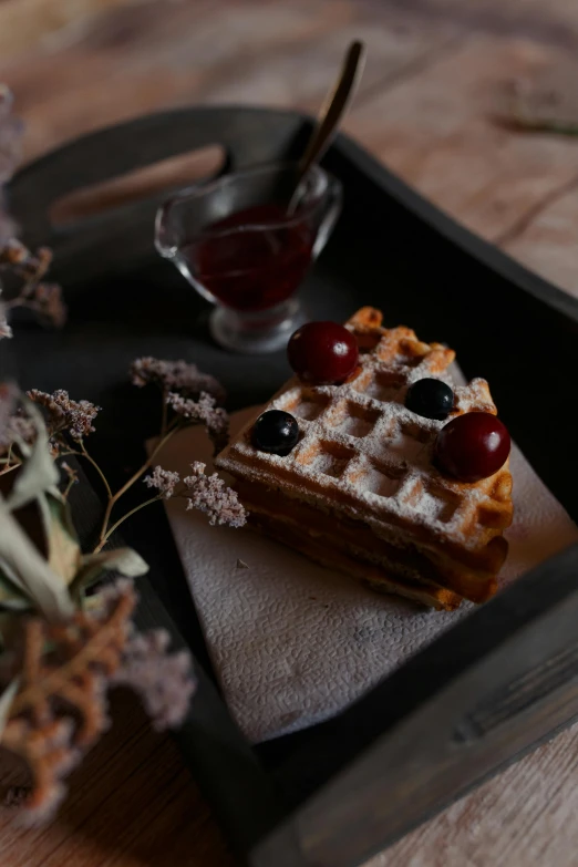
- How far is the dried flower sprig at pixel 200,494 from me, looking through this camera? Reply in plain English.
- The depth of the dried flower sprig at pixel 200,494 is 39 centimetres.
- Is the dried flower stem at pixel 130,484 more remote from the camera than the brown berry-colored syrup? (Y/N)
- N
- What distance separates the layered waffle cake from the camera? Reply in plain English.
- The distance from the camera to the layered waffle cake is 42 centimetres.
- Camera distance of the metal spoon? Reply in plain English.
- The z-distance from the camera to the metal spoon is 54 centimetres.
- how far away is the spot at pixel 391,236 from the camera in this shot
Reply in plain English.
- The camera sees the spot at pixel 391,236 at a depth of 54 centimetres.
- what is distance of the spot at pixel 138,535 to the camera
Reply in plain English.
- The camera's distance to the spot at pixel 138,535 comes out to 44 centimetres.
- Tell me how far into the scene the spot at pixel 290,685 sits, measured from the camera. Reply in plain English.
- Seen from the camera, the spot at pixel 290,685 lies at a depth of 39 centimetres.
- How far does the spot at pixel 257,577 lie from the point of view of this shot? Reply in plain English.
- Relative to the camera, the spot at pixel 257,577 sits at a depth of 42 centimetres.
